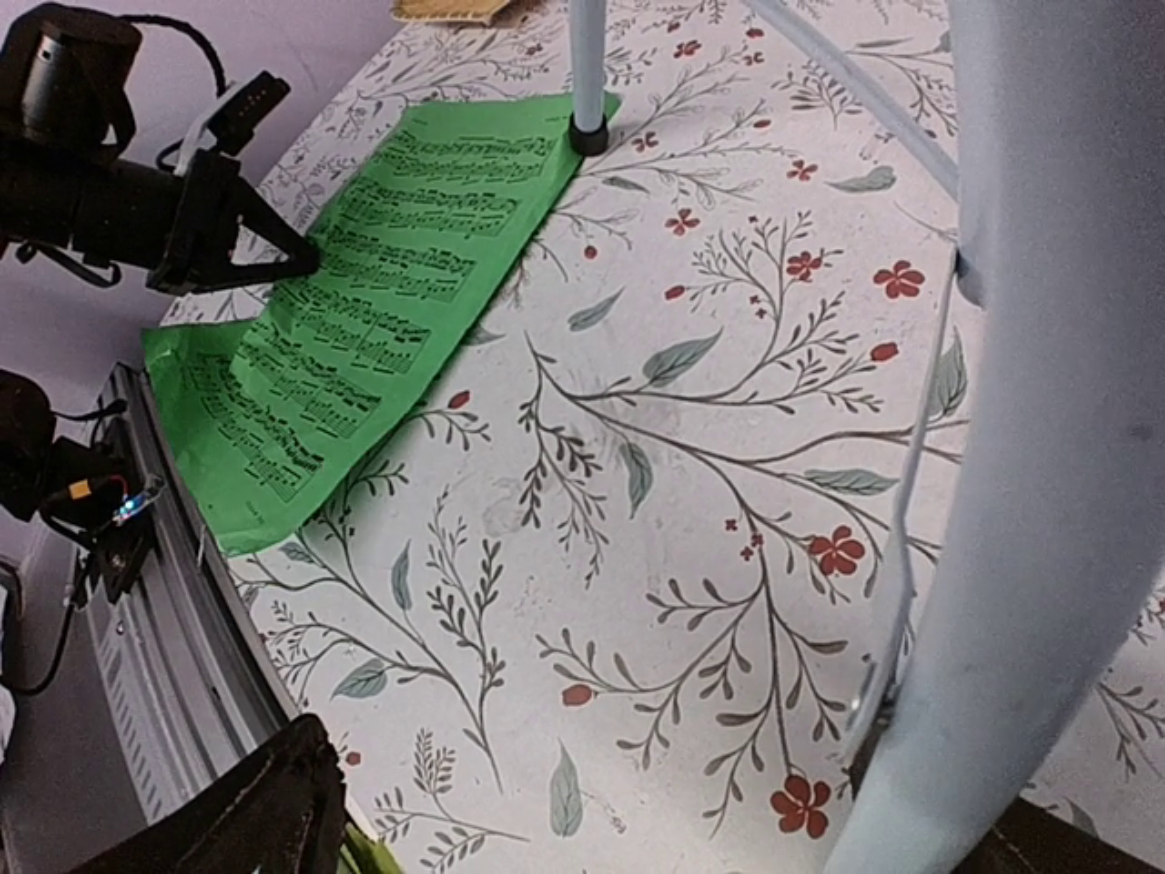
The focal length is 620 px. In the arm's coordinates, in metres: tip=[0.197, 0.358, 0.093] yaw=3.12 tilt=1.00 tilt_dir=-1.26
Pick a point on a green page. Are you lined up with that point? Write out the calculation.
Green page: at (273, 401)
Spot straight below the gripper: (727, 735)
Gap right in the image ≈ -0.239 m
Gap up in the image ≈ 0.174 m
Image right, in the arm's axes = (cos(yaw), sin(yaw)) = (cos(3.12), sin(3.12)) = (-1.000, 0.022)
Image up, in the arm's axes = (-sin(yaw), cos(yaw)) = (-0.022, -1.000)
Move = gap right × image right + gap up × image up = -0.239 × (-1.000, 0.022) + 0.174 × (-0.022, -1.000) = (0.235, -0.179) m
Goal = tip + move = (0.197, 0.358) + (0.235, -0.179) = (0.432, 0.179) m
Distance to move = √(0.235² + (-0.179)²) = 0.295 m
Lined up (within 0.02 m)? 0.295 ≥ 0.02, so no
